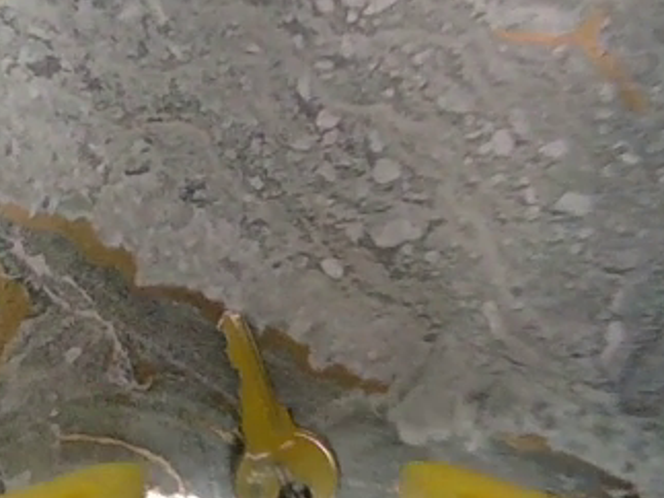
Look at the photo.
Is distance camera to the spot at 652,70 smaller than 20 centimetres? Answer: yes
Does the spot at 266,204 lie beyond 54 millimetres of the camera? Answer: yes
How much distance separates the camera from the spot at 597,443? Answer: about 11.4 centimetres
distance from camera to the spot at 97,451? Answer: about 10.1 centimetres
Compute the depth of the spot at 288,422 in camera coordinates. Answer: about 10.4 centimetres
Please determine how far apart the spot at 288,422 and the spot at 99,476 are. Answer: about 2.7 centimetres
